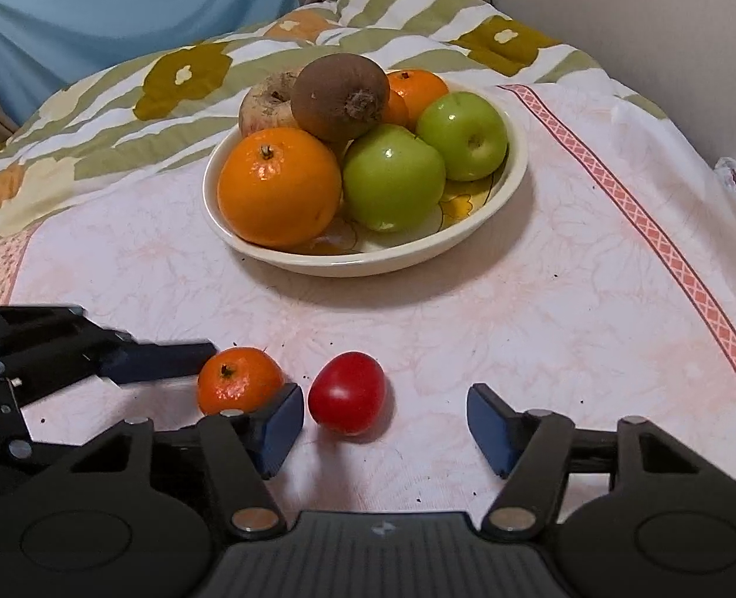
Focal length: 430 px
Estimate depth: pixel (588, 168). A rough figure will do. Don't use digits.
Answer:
Two hundred fifty-eight millimetres
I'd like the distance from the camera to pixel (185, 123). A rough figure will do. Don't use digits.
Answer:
Seven hundred twenty-eight millimetres
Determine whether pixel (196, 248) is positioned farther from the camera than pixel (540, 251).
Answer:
Yes
